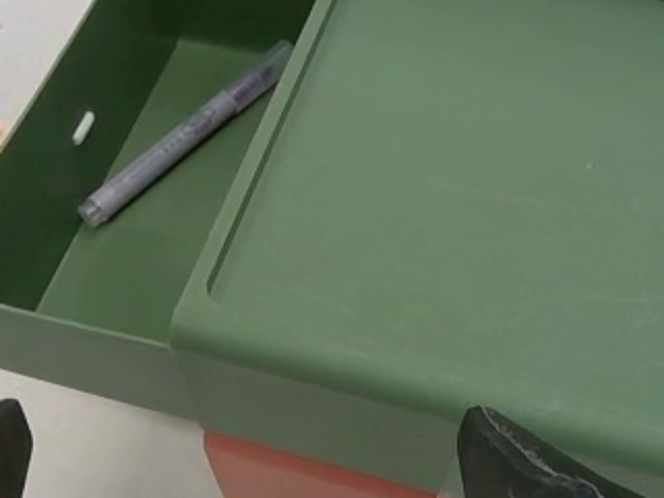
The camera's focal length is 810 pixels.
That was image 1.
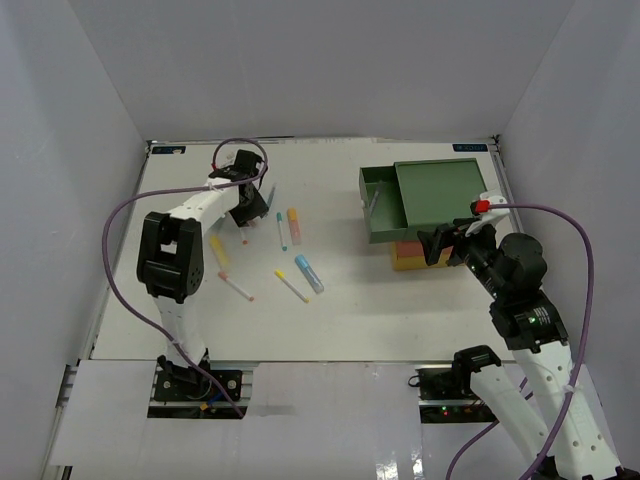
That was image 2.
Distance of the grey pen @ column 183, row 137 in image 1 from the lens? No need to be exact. approx. 336 mm
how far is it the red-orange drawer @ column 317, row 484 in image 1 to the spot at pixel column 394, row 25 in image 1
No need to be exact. approx. 161 mm
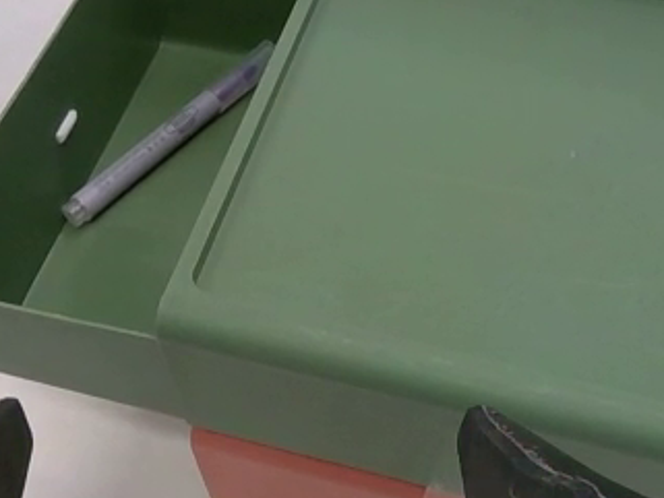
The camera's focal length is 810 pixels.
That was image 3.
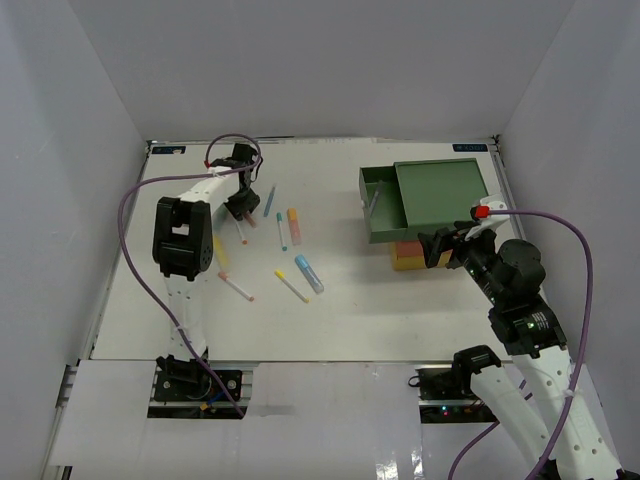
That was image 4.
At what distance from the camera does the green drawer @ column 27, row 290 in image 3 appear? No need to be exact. approx. 296 mm
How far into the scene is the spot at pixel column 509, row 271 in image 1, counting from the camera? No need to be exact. approx. 229 mm
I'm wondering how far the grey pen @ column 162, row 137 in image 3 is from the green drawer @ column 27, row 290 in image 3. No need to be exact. approx. 84 mm
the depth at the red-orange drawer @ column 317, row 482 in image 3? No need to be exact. approx. 276 mm
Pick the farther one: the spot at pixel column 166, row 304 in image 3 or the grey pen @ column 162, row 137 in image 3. the grey pen @ column 162, row 137 in image 3
